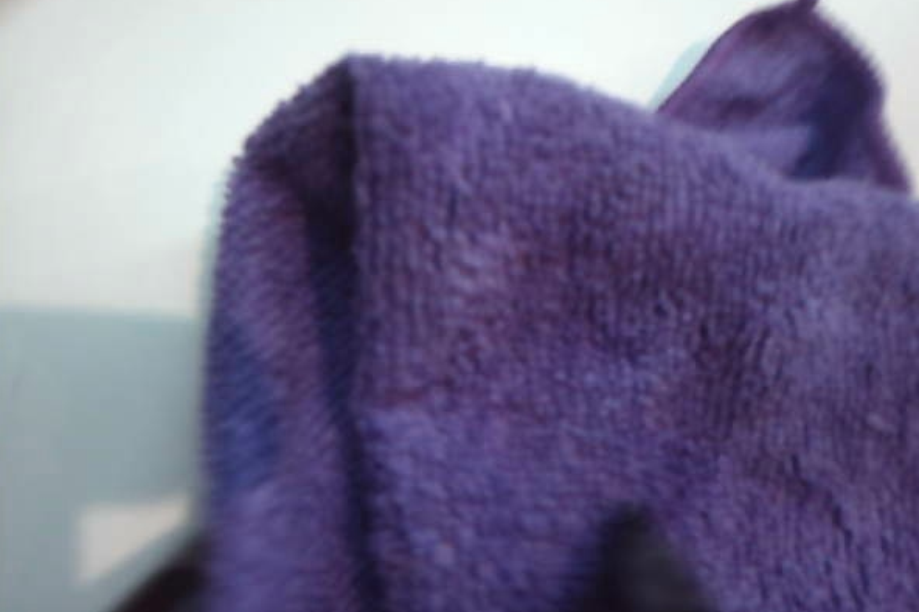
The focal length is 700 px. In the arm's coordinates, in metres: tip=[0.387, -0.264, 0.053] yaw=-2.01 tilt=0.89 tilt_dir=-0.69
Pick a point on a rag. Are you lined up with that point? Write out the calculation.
Rag: pixel (578, 314)
Going straight down, the gripper lands at: (428, 534)
Offset right in the image ≈ 0.018 m
Offset up in the image ≈ 0.030 m
Image right, in the arm's axes = (cos(yaw), sin(yaw)) = (cos(-2.01), sin(-2.01)) = (-0.425, -0.905)
Image up, in the arm's axes = (-sin(yaw), cos(yaw)) = (0.905, -0.425)
Move = offset right × image right + offset up × image up = 0.018 × (-0.425, -0.905) + 0.030 × (0.905, -0.425) = (0.020, -0.029) m
New position = tip + move = (0.387, -0.264) + (0.020, -0.029) = (0.407, -0.293) m
Distance to move = √(0.020² + (-0.029)²) = 0.035 m
Lined up (within 0.02 m)? 0.035 ≥ 0.02, so no
